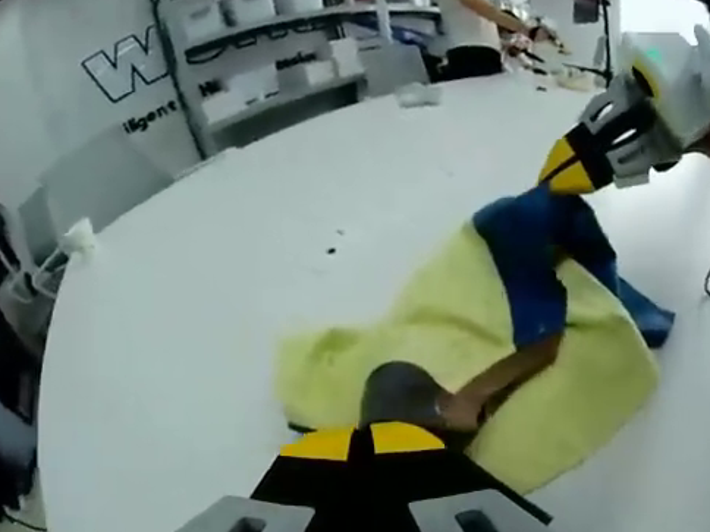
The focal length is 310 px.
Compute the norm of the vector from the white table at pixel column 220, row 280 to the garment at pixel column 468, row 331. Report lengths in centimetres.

27.7

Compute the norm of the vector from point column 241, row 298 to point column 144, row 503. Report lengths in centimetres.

23.3

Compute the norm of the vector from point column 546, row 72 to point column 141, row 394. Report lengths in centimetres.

218.1

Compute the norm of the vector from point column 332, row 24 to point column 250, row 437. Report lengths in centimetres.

307.3

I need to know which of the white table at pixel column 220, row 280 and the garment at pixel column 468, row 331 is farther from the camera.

white table

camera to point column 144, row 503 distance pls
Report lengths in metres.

0.153

